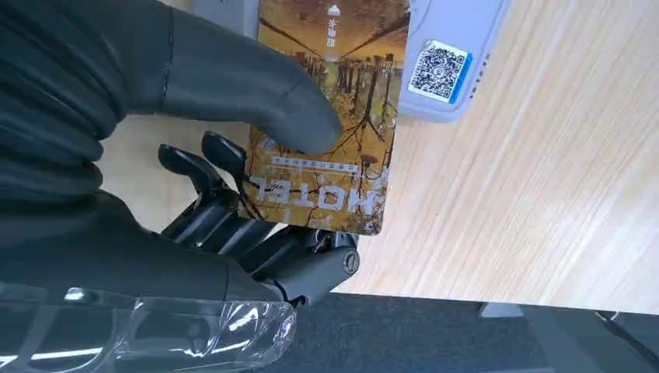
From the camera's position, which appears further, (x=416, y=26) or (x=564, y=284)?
(x=564, y=284)

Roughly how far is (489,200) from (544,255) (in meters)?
0.089

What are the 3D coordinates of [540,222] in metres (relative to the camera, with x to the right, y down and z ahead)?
(0.155, 0.025, 0.245)

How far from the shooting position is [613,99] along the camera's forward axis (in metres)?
0.208

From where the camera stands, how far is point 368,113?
119mm

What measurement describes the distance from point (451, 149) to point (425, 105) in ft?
0.130

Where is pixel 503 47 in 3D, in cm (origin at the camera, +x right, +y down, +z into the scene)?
(9.1, -7.5, 17.5)

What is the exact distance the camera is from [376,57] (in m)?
0.118

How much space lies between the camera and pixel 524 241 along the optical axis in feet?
0.823

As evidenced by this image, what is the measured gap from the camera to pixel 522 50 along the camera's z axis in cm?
17.9

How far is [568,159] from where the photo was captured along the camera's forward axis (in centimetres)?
22.3

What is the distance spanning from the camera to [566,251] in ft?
0.887

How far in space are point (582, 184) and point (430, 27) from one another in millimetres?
172

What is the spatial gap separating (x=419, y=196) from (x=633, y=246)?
0.225m

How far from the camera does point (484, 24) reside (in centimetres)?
16.0

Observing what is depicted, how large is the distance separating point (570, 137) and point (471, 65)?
0.100m

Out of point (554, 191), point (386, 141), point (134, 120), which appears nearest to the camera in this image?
point (386, 141)

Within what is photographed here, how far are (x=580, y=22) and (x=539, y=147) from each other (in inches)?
2.81

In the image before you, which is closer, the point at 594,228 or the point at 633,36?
the point at 633,36

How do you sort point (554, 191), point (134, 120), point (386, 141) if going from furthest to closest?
point (554, 191), point (134, 120), point (386, 141)

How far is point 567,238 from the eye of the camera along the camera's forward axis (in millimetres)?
262

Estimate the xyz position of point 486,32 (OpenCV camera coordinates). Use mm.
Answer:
(76, -76, 161)

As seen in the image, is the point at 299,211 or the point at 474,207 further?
the point at 474,207
